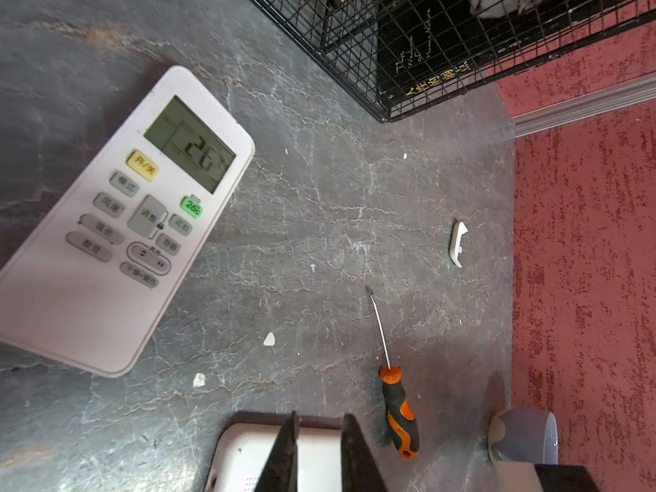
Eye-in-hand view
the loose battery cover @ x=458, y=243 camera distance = 41.8 cm
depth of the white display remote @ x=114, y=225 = 12.6 cm
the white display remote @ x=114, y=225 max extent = 12.9 cm
